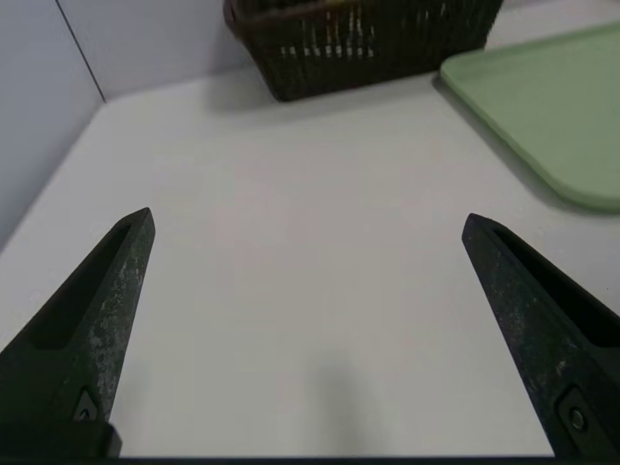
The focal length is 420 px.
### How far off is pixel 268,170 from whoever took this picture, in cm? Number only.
37

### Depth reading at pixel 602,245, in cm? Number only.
24

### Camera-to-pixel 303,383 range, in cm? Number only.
21

